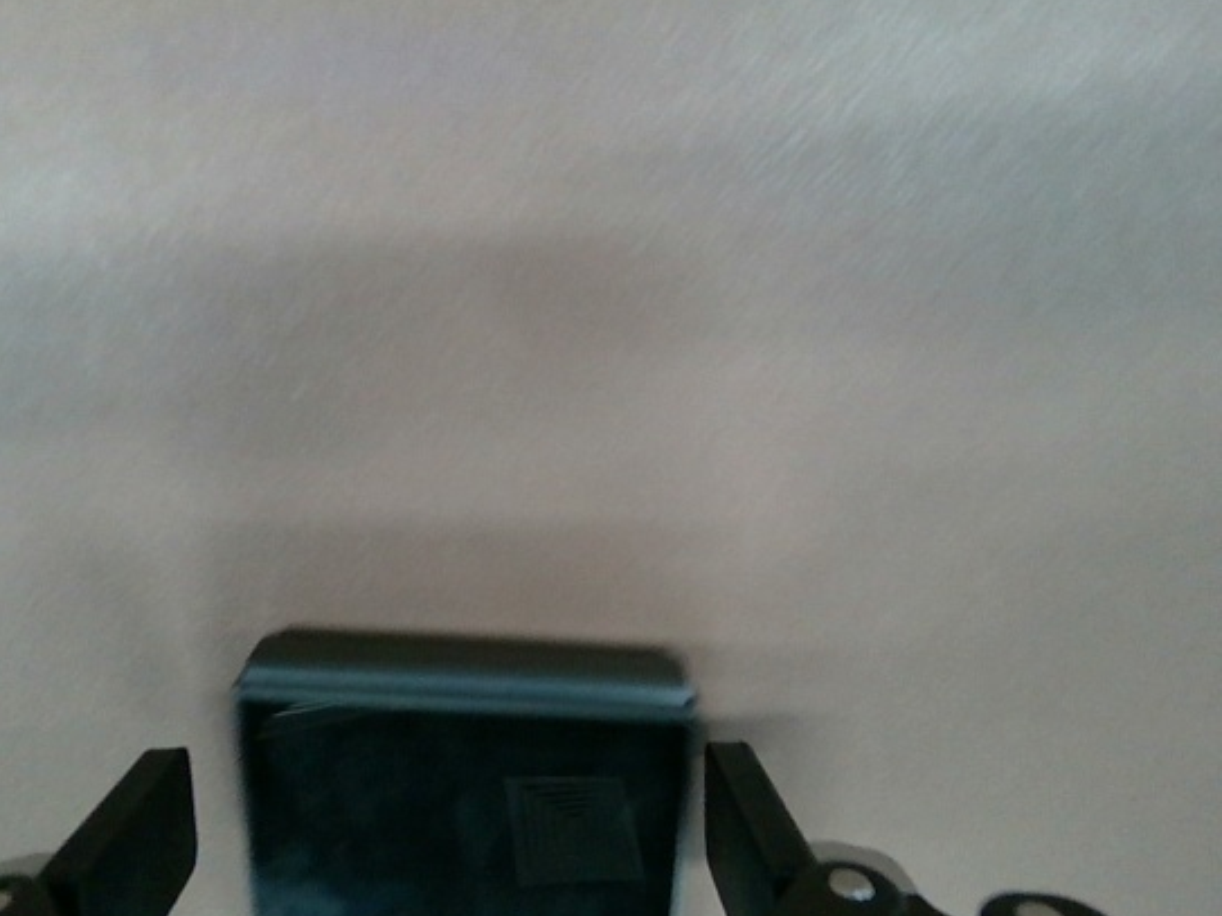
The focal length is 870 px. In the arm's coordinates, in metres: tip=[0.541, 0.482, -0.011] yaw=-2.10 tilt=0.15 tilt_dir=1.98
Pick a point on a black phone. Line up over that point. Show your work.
Black phone: at (469, 824)
Spot straight below the gripper: (450, 761)
Offset right in the picture ≈ 0.007 m
Offset up in the picture ≈ 0.006 m (measured in the arm's xy plane; from this camera angle, the point appears below the landing spot)
Picture right, in the arm's axes = (cos(yaw), sin(yaw)) = (cos(-2.10), sin(-2.10)) = (-0.505, -0.863)
Picture up, in the arm's axes = (-sin(yaw), cos(yaw)) = (0.863, -0.505)
Move = offset right × picture right + offset up × picture up = 0.007 × (-0.505, -0.863) + 0.006 × (0.863, -0.505) = (0.002, -0.009) m
Goal = tip + move = (0.541, 0.482) + (0.002, -0.009) = (0.543, 0.473) m
Distance to move = √(0.002² + (-0.009)²) = 0.009 m
Lined up before the move (within 0.02 m)? 0.009 < 0.02, so yes
